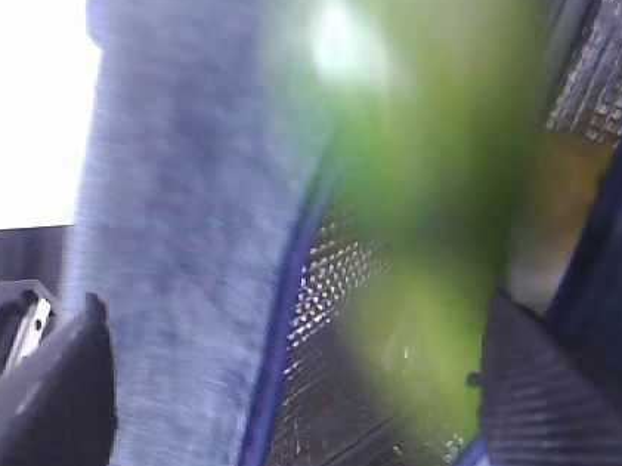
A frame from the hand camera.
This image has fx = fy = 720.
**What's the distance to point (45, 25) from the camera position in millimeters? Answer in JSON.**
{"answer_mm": 570}

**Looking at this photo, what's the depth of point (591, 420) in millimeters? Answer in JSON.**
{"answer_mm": 86}

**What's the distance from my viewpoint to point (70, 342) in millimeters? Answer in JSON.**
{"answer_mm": 103}

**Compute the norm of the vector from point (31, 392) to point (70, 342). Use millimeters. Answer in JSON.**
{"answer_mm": 13}

